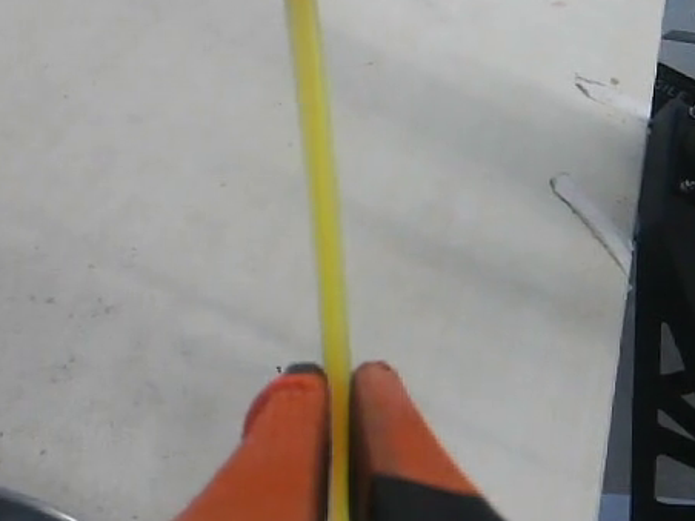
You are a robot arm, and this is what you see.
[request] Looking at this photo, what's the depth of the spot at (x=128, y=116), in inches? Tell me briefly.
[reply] The spot at (x=128, y=116) has a depth from the camera of 15.9 inches.
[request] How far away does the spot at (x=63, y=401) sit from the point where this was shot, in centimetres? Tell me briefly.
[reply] The spot at (x=63, y=401) appears at a camera distance of 32.2 centimetres.
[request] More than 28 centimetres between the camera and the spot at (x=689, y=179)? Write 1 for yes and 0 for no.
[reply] 1
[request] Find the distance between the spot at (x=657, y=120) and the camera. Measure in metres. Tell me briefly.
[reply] The camera is separated from the spot at (x=657, y=120) by 0.523 metres.
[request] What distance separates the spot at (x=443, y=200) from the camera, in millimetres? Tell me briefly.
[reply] The spot at (x=443, y=200) lies at roughly 443 millimetres from the camera.
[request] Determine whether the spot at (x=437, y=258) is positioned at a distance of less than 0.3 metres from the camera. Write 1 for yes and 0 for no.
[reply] 0
